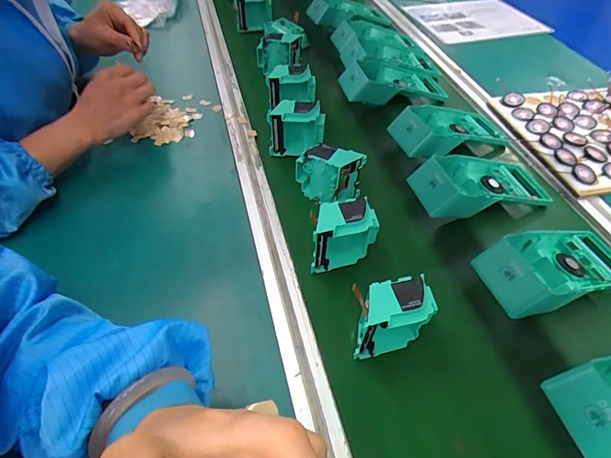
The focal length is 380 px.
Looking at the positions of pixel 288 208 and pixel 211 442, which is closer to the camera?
pixel 211 442

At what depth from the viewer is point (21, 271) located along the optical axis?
299mm

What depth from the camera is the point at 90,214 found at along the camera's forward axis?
20.64 inches

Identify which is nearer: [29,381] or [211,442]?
[211,442]

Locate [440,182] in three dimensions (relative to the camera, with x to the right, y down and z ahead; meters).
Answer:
(0.170, -0.059, 0.482)

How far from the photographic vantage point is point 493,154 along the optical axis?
607mm

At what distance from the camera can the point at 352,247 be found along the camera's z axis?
449mm

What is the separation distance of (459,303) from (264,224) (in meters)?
0.24

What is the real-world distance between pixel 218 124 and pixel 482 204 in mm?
408

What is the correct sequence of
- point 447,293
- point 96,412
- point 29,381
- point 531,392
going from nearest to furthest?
point 96,412
point 29,381
point 531,392
point 447,293

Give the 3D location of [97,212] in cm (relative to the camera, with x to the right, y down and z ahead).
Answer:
(-28.9, -2.2, 52.9)

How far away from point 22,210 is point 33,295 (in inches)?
8.47

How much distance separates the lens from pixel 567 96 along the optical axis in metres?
0.68

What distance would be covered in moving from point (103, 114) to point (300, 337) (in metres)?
0.39

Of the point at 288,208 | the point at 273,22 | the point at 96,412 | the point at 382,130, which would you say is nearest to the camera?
the point at 96,412

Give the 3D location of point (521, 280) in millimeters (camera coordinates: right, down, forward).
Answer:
(222, 53, 392)

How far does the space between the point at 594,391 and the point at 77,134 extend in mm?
642

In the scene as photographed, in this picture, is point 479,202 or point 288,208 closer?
point 479,202

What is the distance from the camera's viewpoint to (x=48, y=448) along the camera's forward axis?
0.660 ft

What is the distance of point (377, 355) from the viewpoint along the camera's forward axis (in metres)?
0.38

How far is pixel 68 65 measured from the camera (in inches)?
22.26

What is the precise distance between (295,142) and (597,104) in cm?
54.5

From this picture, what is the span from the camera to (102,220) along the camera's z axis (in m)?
0.52
